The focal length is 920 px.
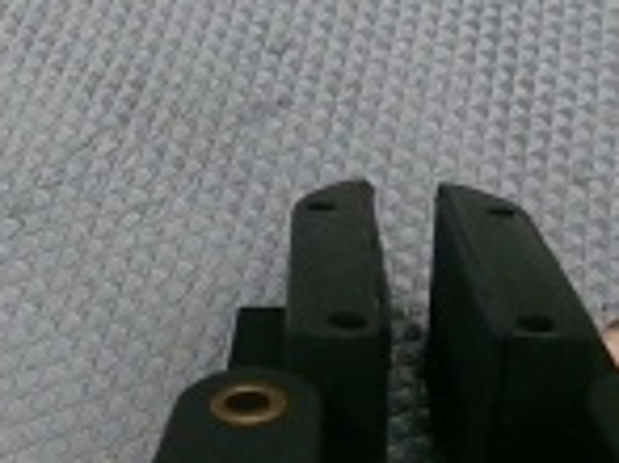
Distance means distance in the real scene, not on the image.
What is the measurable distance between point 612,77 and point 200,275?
57 mm

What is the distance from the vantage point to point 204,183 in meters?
0.107

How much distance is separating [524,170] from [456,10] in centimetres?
3.0

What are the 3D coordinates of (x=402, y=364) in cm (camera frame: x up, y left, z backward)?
(-1.4, -1.0, -9.6)

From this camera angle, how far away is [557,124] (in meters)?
0.110

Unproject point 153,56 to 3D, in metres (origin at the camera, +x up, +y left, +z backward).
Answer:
(0.023, 0.020, -0.120)

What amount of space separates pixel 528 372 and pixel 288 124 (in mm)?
52

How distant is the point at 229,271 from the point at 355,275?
23mm

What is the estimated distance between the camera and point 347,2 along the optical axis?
0.126 metres

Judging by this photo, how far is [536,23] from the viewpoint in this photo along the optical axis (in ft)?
0.399

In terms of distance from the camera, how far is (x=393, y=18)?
0.124 metres

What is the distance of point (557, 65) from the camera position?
117mm

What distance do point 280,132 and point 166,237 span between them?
0.020 meters

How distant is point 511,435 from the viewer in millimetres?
73

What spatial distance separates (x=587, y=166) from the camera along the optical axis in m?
0.106

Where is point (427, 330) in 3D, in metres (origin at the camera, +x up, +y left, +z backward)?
(-0.010, -0.012, -0.094)

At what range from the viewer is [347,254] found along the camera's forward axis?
0.282ft
